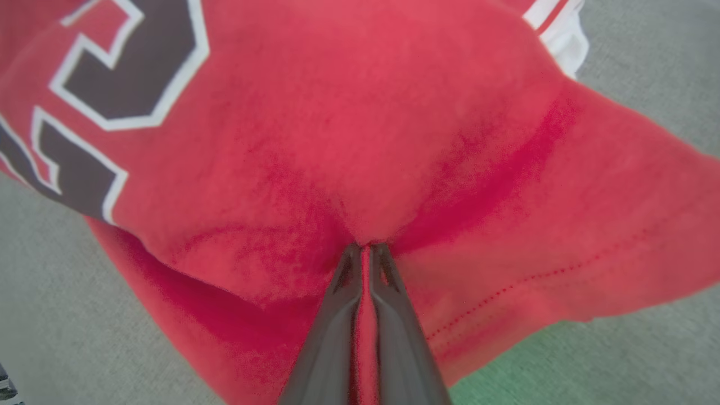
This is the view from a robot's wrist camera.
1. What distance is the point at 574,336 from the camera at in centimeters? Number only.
10.7
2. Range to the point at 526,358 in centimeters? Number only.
10.7
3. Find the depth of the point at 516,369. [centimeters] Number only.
10.7
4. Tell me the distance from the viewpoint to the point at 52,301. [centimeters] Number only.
10.8
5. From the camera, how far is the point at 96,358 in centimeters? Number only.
10.2
